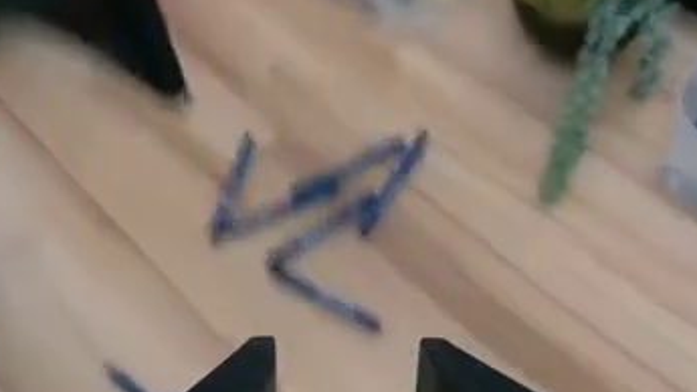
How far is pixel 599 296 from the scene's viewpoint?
40.4cm

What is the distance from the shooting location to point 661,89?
0.462 metres

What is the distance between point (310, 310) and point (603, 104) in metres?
0.242

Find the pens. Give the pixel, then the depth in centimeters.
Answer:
[316,190], 46.3 centimeters

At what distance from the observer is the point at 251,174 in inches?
18.86

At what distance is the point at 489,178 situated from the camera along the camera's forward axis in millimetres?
450

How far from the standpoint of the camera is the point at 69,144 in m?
0.517

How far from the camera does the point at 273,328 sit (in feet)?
1.383

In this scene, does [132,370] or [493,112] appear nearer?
[132,370]

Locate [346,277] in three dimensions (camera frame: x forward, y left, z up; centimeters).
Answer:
(43.1, 0.2, -5.4)

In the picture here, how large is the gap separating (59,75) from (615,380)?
48.3 centimetres

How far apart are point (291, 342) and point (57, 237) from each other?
0.671 ft

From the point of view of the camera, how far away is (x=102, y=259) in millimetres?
464

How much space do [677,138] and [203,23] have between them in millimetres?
367

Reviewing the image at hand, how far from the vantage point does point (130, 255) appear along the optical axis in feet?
1.516

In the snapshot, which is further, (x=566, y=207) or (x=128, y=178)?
(x=128, y=178)

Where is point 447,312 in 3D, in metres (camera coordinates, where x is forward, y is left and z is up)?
(0.411, -0.061, -0.073)

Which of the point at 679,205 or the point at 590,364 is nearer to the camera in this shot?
the point at 590,364
